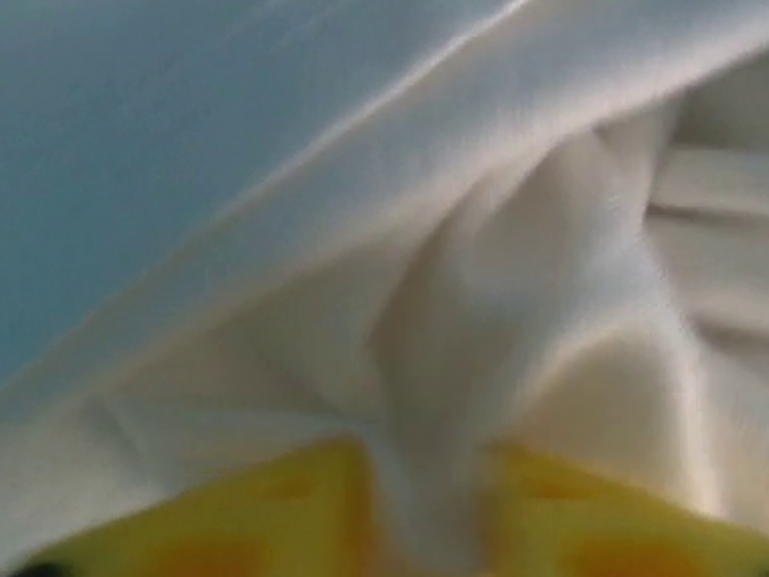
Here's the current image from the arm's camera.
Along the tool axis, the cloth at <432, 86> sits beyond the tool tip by 1.0 in.
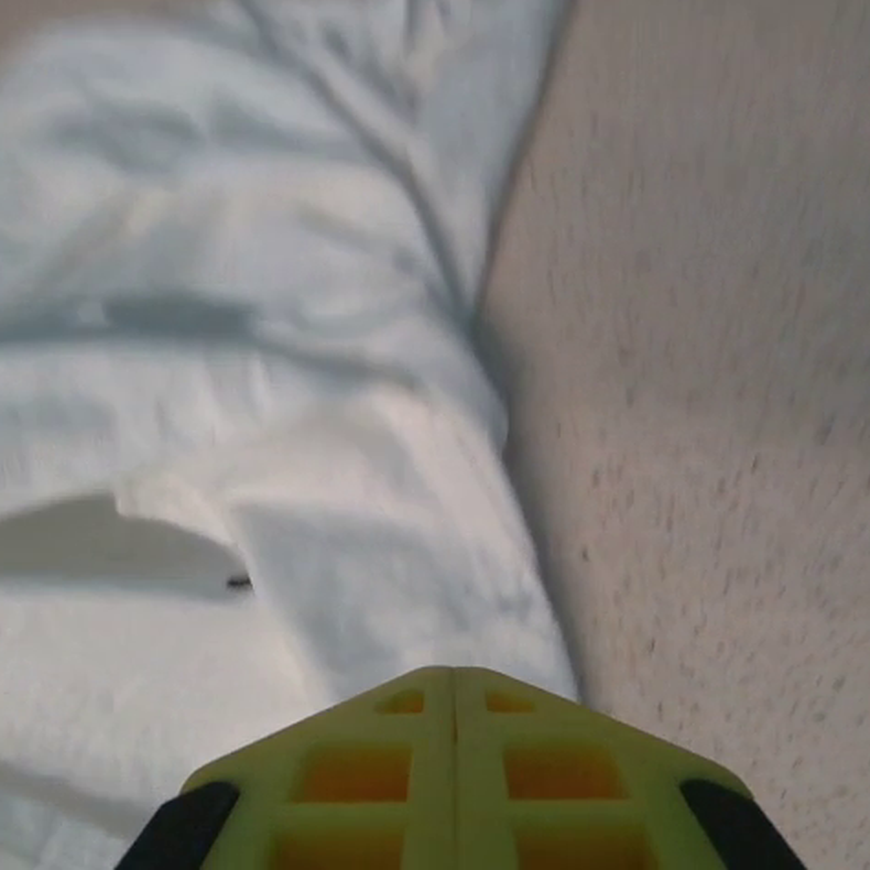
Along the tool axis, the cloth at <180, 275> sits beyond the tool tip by 11.7 in.
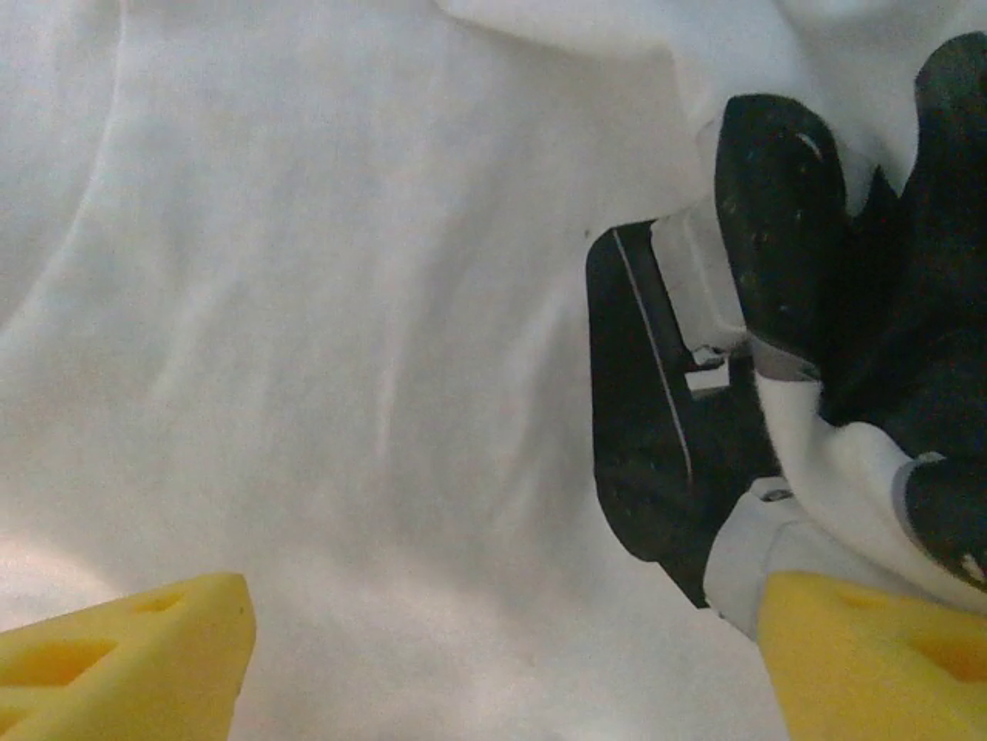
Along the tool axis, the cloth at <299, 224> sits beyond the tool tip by 2.1 in.
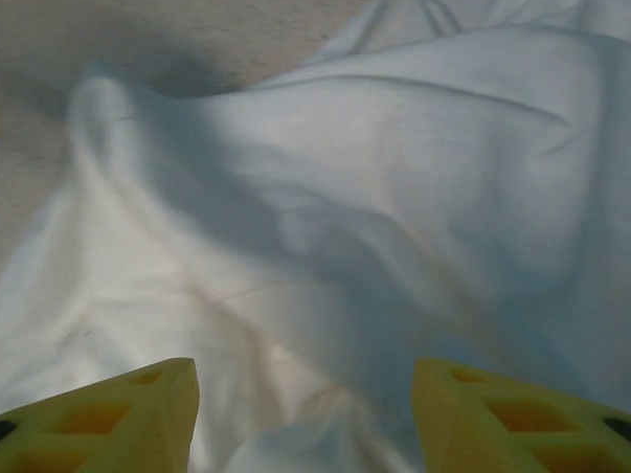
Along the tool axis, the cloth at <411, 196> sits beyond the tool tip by 3.4 in.
